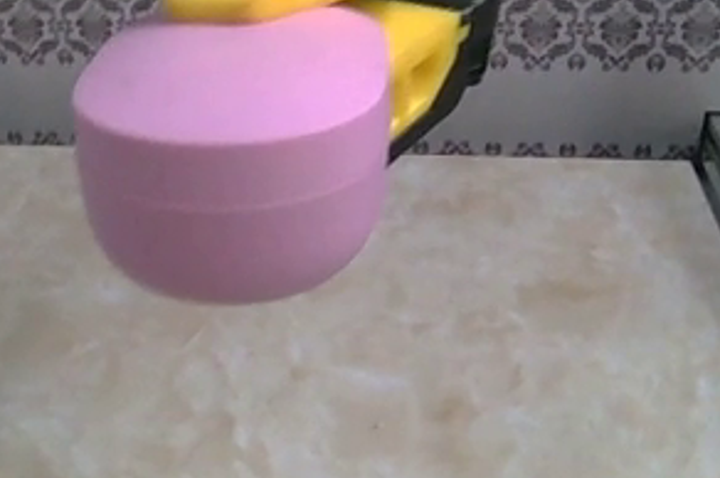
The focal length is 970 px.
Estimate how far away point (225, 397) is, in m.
0.517
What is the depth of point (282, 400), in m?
0.513
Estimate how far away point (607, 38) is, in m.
0.740
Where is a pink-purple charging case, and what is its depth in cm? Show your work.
Pixel: (233, 139)
Endpoints: (80, 170), (385, 148)
Apparent span = sqrt((385 - 80)^2 + (170 - 148)^2) = 306 px
Real span: about 3.7 cm
Distance from the camera = focal length * real span / apparent span = 970 * 3.7 / 306 = 11.7 cm
